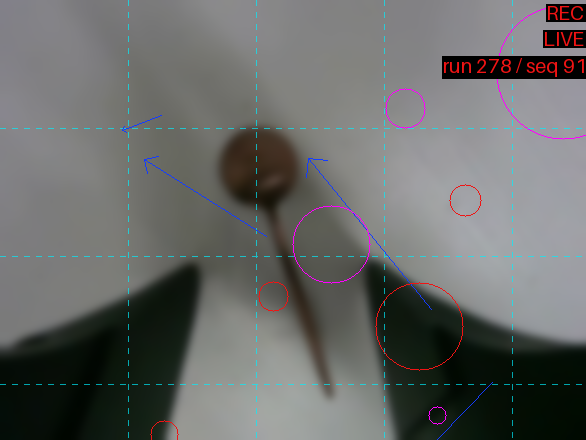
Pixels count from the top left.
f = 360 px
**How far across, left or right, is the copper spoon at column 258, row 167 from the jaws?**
0.9 centimetres left.

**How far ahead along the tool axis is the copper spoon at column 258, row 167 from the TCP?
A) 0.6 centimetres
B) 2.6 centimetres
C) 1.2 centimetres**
B

